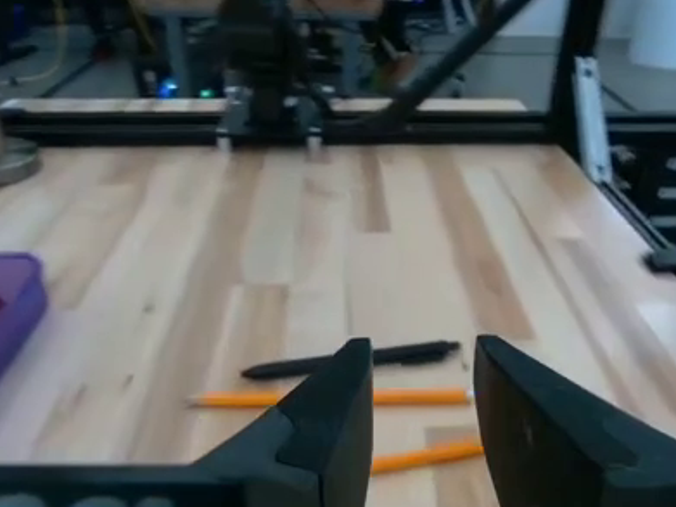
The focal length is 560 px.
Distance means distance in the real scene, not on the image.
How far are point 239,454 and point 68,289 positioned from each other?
1.399 ft

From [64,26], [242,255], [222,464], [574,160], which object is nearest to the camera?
[222,464]

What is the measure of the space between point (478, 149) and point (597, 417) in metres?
0.641

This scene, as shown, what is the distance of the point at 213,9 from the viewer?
5.762 feet

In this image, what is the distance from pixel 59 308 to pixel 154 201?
17.3 cm

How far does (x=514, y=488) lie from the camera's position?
0.082 meters

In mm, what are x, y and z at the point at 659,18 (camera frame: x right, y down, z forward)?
(2087, -1527, 3496)

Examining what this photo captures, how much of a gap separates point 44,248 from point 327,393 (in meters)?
0.486

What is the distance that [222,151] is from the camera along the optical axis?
0.676 m

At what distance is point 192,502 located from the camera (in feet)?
0.118

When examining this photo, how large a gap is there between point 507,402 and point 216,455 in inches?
1.76

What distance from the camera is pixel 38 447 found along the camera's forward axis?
12.44 inches

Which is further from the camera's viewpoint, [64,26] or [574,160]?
[64,26]

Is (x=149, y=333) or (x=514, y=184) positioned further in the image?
(x=514, y=184)

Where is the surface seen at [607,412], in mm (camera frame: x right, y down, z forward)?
(36, 21, 71)

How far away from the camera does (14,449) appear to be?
315 millimetres

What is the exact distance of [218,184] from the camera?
0.603 metres

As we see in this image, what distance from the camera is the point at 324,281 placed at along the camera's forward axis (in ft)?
1.474

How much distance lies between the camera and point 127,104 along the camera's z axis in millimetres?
807

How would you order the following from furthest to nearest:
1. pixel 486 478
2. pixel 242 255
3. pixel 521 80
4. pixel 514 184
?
pixel 521 80 > pixel 514 184 > pixel 242 255 > pixel 486 478

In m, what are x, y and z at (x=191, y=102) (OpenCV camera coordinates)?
(-0.208, -0.215, 0.820)

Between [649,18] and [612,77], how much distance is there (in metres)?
0.484
